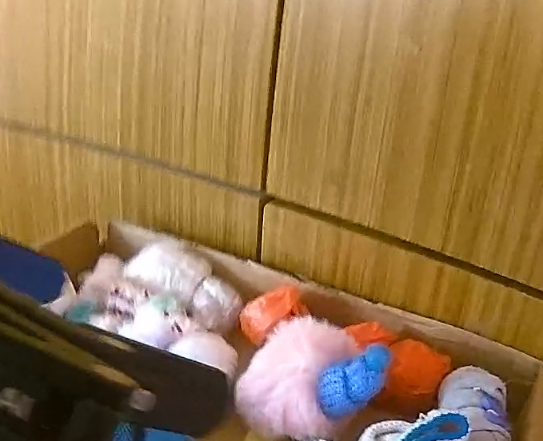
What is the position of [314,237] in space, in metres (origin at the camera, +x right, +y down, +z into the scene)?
(0.024, 0.010, 0.332)

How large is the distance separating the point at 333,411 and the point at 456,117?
0.14 meters

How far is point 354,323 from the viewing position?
0.32 metres

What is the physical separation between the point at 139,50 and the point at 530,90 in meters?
0.24

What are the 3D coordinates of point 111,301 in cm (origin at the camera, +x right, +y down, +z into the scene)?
(-8.9, 4.1, 32.0)

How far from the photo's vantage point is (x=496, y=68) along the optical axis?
0.24m

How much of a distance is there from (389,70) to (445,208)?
0.238 feet

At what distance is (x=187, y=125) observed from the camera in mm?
361

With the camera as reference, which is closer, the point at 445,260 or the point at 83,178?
the point at 445,260

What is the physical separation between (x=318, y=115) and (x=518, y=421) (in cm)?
18.7

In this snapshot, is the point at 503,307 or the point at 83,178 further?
the point at 83,178

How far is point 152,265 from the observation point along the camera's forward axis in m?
0.34

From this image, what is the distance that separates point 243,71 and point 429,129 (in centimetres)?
11.1

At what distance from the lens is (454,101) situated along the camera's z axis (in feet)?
0.85

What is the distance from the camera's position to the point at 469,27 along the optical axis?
244mm

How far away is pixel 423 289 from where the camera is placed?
11.88 inches

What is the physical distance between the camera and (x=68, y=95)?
420mm

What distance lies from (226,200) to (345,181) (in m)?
0.08

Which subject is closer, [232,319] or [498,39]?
[498,39]

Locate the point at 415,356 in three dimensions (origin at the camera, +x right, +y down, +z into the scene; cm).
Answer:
(7.0, 6.6, 28.0)

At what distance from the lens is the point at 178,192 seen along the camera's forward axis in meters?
0.38
